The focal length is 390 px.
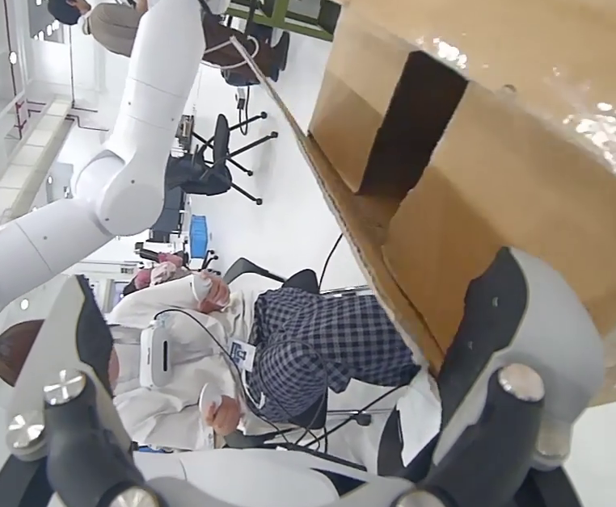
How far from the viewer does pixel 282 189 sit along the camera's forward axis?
2637mm

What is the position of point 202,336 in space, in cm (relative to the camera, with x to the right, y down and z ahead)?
(-30.5, 23.5, 106.0)

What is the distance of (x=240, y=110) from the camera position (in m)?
3.34

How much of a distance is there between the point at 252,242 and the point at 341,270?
1.47 metres

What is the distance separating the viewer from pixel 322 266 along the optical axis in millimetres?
2046

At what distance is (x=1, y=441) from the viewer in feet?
1.04

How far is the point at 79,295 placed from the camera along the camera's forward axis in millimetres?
101

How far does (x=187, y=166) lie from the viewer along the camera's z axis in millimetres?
2974

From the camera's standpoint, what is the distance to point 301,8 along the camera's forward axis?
154.2 centimetres

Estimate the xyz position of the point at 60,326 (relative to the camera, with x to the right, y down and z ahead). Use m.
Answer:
(-0.063, 0.019, 0.093)

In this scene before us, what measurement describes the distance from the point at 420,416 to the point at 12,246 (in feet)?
2.70

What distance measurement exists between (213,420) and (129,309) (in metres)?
0.39

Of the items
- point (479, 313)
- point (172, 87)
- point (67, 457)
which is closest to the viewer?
point (67, 457)

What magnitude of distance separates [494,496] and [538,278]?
48 mm

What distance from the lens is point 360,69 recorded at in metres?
0.27

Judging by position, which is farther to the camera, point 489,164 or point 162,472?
point 162,472

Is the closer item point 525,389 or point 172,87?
point 525,389

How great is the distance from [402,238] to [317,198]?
1957 mm

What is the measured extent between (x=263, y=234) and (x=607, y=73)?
2.86m

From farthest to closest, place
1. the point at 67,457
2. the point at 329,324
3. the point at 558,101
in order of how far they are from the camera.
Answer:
the point at 329,324
the point at 558,101
the point at 67,457

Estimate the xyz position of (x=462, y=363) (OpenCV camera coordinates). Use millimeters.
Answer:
(36, 27, 92)

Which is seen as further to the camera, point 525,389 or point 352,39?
point 352,39

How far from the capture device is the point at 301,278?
114.1 centimetres
